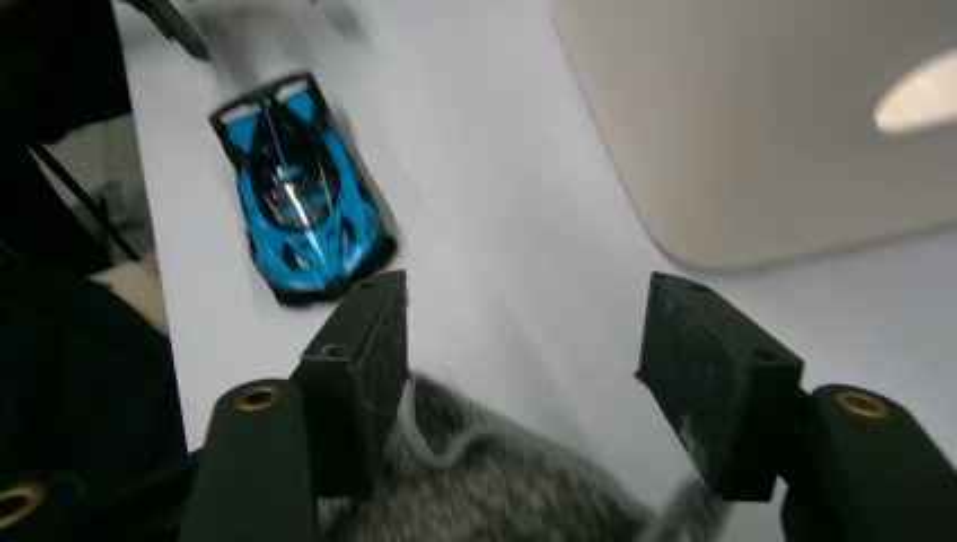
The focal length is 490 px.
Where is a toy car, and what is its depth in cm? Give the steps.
Position in the image: (321, 238)
Edges: (245, 215), (358, 165)
Size in pixels = sqrt((358 - 245)^2 + (215 - 165)^2) = 124 px
Actual size: about 6.5 cm
Distance from the camera = focal length * actual size / size in pixels = 490 * 6.5 / 124 = 25.7 cm
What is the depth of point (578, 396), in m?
0.203
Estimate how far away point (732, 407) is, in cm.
7.2
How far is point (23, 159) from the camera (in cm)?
44.9
